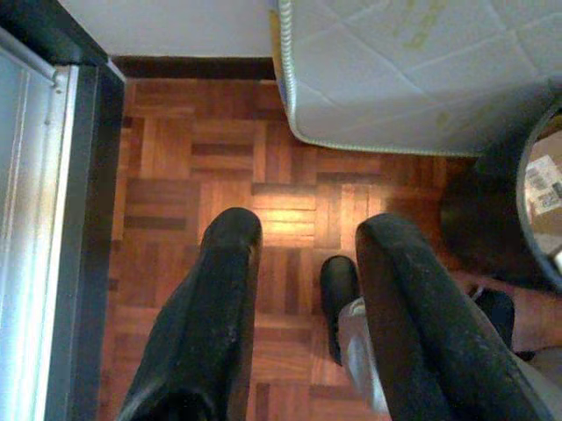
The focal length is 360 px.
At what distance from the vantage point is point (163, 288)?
693 millimetres

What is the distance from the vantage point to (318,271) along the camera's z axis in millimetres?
676

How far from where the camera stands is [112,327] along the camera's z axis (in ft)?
2.295

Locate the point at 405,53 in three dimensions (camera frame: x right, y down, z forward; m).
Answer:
(0.103, -0.134, 0.307)

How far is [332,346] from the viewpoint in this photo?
63.1 centimetres

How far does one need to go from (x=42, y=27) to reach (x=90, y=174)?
0.780 ft

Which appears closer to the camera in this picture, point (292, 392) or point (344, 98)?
point (344, 98)

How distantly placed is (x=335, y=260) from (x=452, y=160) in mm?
286

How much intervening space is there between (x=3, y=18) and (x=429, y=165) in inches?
27.92

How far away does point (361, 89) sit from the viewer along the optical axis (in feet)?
1.251

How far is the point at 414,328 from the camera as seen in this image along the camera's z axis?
6.2 cm

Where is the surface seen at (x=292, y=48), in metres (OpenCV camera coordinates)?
(0.007, -0.139, 0.306)

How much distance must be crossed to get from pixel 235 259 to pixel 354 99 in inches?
14.74

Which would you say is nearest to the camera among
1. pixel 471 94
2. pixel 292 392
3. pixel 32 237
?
pixel 471 94

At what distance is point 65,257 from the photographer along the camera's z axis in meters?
0.598

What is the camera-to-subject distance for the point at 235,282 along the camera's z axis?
0.217 feet

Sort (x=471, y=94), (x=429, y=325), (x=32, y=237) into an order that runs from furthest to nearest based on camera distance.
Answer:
(x=32, y=237) → (x=471, y=94) → (x=429, y=325)

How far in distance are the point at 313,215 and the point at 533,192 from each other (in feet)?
1.145

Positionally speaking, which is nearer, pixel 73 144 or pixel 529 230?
pixel 529 230

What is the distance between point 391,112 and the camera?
0.445 m

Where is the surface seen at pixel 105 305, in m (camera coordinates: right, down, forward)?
(-0.352, 0.189, 0.698)

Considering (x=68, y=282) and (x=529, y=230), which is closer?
(x=529, y=230)

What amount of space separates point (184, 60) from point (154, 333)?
0.670m
